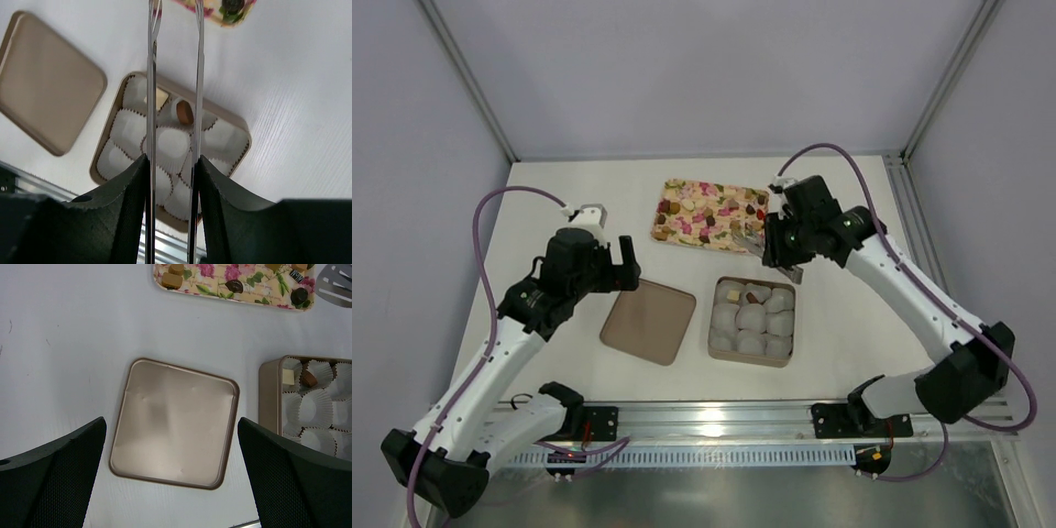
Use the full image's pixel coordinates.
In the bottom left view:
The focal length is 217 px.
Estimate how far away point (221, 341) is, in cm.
37.0
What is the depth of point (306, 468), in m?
0.073
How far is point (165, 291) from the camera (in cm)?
35.3
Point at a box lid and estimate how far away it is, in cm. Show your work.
Location: (174, 423)
Edge pixels: (163, 483), (186, 368)
Size in the image = √((186 - 163)² + (483 - 368)²) = 117 px
True size ≈ 18.9 cm
Distance = focal length · true size / size in the image = 217 · 18.9 / 117 = 35.1 cm
